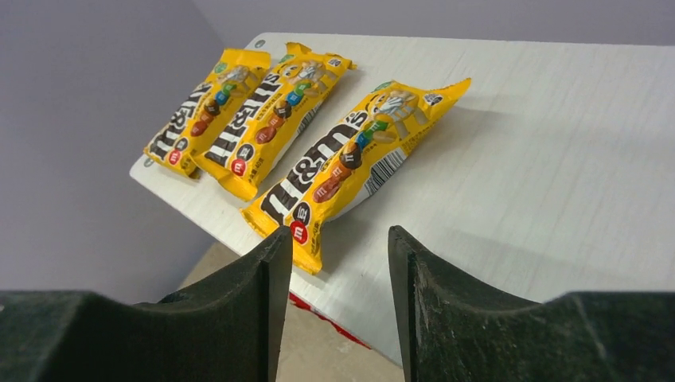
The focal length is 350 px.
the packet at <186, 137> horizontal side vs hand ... left
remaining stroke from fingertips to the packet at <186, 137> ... 117 mm
